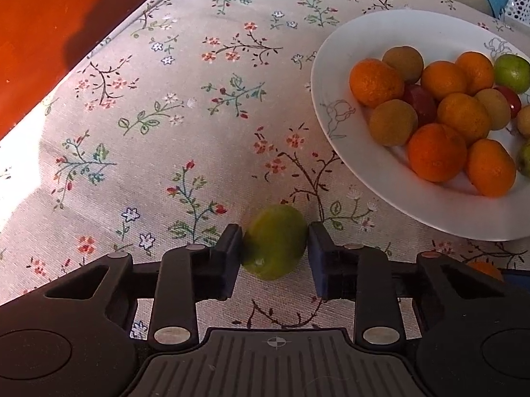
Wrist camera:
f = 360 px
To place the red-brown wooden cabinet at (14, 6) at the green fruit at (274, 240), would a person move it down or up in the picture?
down

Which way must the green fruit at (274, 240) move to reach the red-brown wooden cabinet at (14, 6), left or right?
left

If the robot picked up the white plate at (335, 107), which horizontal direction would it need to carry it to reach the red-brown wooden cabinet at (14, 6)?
left

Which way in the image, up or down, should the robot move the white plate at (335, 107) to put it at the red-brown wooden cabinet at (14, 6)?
up

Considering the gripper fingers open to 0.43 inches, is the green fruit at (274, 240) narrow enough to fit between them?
nope

